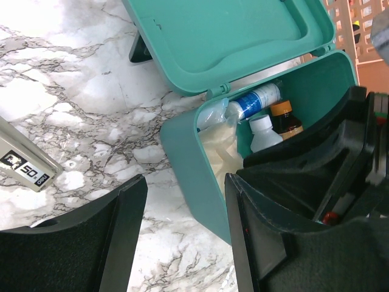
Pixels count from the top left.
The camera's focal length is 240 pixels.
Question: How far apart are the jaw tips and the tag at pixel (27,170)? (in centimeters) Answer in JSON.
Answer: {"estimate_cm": 16.2}

